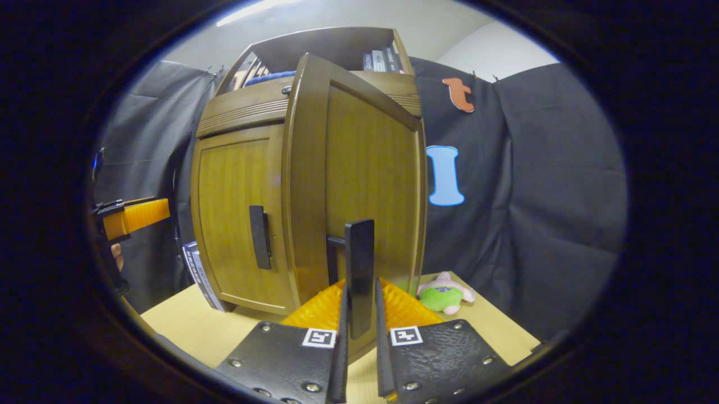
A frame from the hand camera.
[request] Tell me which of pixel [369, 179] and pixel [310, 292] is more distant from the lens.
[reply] Pixel [369, 179].
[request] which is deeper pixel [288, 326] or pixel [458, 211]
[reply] Pixel [458, 211].
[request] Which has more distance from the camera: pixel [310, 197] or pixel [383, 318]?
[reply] Pixel [310, 197].
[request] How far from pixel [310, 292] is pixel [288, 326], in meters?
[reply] About 0.086 m.
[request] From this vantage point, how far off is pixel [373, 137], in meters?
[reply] About 0.224 m.
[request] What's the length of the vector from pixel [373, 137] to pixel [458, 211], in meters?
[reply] About 0.694 m.
